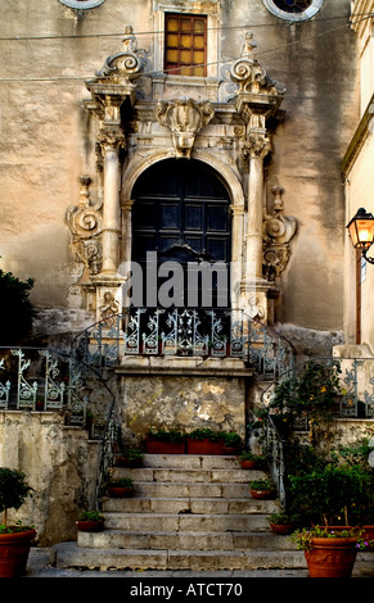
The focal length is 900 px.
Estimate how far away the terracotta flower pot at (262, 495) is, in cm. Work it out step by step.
Edge pixels: (250, 493), (273, 495)
True span ≈ 29.6 cm
Apparent span = √((273 − 250)² + (495 − 493)²) = 23 px
Depth = focal length × true span ÷ apparent span = 900 × 29.6 ÷ 23 = 1158.3 cm
